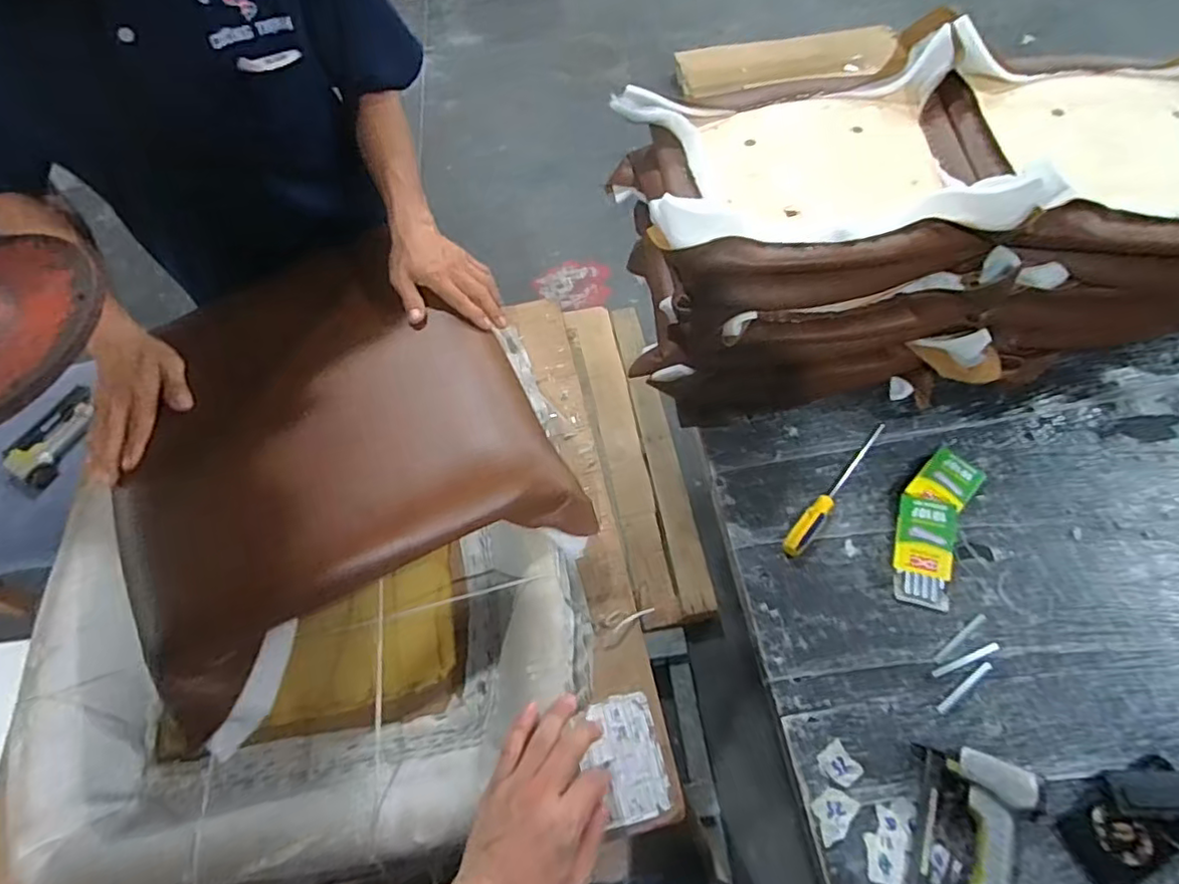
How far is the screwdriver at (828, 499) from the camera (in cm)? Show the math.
Edge pixels: (879, 424), (786, 556)
Real size across the view ≈ 26.3 cm
Size in pixels = √((879 - 786)² + (556 - 424)²) = 161 px
Focal length ≈ 620 px
Distance = focal length × real size / size in pixels = 620 × 26.3 / 161 = 101.3 cm
